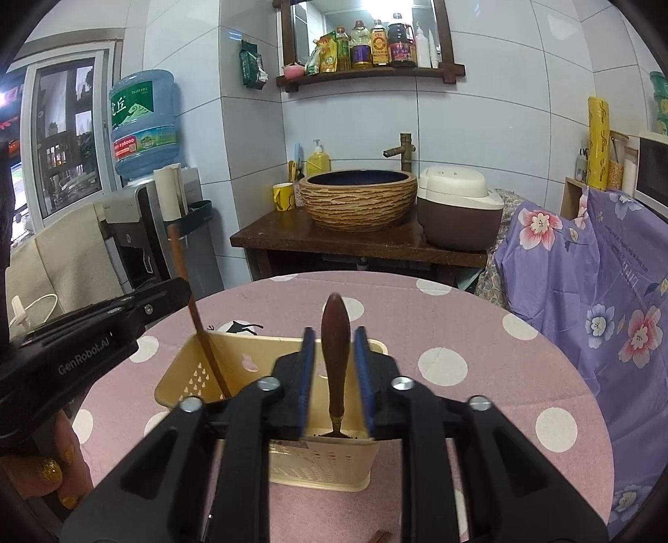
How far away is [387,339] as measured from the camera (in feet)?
1.20

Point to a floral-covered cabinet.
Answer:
(585, 293)

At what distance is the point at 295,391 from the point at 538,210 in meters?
0.75

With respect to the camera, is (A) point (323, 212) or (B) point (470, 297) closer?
(B) point (470, 297)

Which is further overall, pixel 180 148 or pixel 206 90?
pixel 180 148

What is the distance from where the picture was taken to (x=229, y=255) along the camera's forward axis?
95.3 cm

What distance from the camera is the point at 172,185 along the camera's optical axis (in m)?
0.62

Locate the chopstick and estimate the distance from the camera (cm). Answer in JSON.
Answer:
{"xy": [196, 318], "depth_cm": 16.9}

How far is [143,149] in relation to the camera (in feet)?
1.96

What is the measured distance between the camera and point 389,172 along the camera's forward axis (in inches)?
35.16

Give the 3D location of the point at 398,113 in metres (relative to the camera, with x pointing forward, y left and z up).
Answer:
(0.870, -0.254, 0.624)

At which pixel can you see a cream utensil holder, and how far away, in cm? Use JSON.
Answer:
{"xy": [292, 460], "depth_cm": 13.2}

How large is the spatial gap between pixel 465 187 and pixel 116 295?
1.28m

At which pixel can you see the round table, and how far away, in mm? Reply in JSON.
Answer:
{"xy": [480, 334], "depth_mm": 346}

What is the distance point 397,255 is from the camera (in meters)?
0.66

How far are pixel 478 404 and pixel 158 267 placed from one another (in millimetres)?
912

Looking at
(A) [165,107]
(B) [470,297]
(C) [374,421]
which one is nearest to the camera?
(C) [374,421]

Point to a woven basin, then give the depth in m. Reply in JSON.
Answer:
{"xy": [359, 201], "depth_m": 0.667}

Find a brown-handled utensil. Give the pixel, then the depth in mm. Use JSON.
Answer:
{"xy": [335, 355], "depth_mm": 116}

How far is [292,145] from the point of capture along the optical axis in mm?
1066

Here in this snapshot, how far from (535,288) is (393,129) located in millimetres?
783

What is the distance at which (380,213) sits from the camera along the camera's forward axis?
69.8 centimetres

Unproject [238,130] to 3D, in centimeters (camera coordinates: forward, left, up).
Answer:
(77.4, 34.3, 49.6)
